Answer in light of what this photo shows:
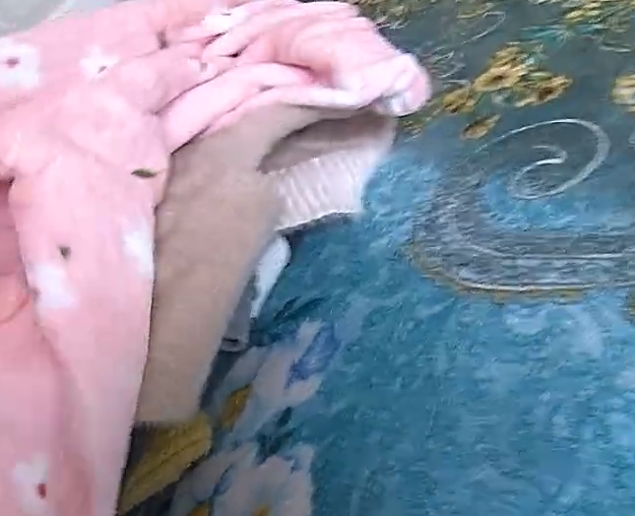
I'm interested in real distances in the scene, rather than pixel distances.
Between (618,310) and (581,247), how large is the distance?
47 mm

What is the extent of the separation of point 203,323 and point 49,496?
0.116 meters

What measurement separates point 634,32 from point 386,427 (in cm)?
35.1

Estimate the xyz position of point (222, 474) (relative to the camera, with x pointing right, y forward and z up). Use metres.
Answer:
(-0.054, 0.312, -0.115)

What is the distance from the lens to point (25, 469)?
0.858 feet

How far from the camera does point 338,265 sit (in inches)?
14.99

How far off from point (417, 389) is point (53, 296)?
0.181 metres

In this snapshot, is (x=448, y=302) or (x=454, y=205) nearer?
(x=448, y=302)

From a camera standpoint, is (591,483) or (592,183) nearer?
(591,483)

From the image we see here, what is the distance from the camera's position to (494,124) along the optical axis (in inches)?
15.61

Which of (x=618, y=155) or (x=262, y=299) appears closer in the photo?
(x=618, y=155)

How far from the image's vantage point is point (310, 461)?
280 mm

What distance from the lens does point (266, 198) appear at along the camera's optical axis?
0.324 meters

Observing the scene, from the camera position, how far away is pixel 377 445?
262 millimetres

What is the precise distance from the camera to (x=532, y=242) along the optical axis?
295 mm

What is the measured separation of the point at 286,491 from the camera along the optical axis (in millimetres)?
275

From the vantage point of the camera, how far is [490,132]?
392mm

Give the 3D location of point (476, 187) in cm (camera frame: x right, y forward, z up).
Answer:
(9.4, 35.8, 4.5)

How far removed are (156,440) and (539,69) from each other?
0.364m

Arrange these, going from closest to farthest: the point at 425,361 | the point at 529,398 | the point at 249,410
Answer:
the point at 529,398, the point at 425,361, the point at 249,410

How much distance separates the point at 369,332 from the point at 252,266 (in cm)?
7.1

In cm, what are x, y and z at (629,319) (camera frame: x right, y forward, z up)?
(12.9, 22.9, -2.1)

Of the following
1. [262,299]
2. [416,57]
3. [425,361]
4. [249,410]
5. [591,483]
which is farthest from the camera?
[416,57]
